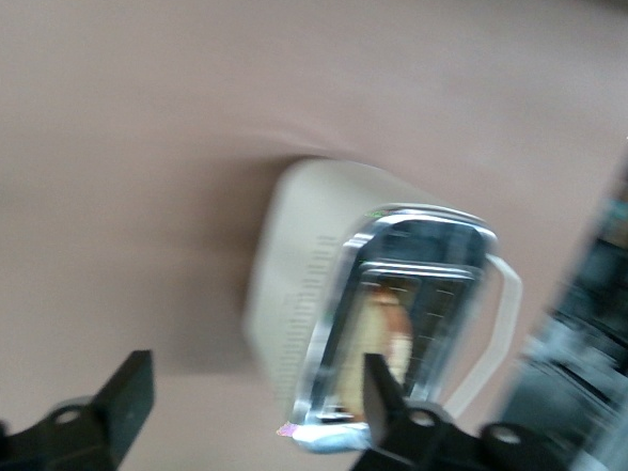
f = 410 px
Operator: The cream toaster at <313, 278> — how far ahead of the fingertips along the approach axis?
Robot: about 19.1 centimetres
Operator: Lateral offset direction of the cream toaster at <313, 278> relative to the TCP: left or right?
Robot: right
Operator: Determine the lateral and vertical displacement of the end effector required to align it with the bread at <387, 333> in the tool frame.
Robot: right 9.0 centimetres, down 5.2 centimetres
